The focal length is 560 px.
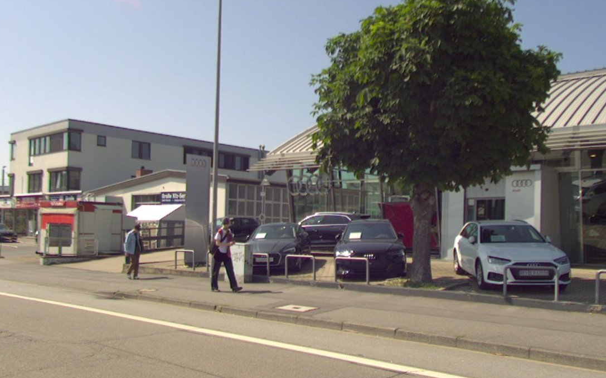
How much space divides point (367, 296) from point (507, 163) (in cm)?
401

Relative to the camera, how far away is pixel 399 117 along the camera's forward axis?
12188 millimetres

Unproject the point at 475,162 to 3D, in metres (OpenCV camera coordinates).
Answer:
(3.77, -0.54, 12.36)

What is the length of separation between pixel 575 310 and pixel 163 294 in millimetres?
8579

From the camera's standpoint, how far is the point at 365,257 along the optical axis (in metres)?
13.0

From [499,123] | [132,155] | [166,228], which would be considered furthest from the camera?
[132,155]

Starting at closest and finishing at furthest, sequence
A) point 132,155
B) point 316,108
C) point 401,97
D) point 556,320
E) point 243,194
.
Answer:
point 556,320
point 401,97
point 316,108
point 243,194
point 132,155

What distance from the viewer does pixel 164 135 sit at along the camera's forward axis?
58017 mm

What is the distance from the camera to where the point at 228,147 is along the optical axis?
6439cm

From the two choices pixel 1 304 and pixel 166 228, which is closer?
pixel 1 304

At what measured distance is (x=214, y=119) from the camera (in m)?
16.0

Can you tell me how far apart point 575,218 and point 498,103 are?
10170mm

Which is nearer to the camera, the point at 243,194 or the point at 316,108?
the point at 316,108

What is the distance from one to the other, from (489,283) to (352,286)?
299cm

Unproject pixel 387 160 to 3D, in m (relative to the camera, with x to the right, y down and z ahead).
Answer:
(1.89, -0.61, 12.62)

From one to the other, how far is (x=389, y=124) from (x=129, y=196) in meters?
34.1

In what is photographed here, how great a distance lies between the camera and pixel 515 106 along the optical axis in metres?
11.2

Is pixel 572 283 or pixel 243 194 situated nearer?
pixel 572 283

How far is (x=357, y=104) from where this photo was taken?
41.9 feet

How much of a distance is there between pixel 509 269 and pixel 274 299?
4.89 m

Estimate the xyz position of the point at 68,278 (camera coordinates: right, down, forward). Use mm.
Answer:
(-7771, 2873, 18049)

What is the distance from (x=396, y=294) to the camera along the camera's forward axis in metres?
12.0

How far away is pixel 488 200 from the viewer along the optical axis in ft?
73.5
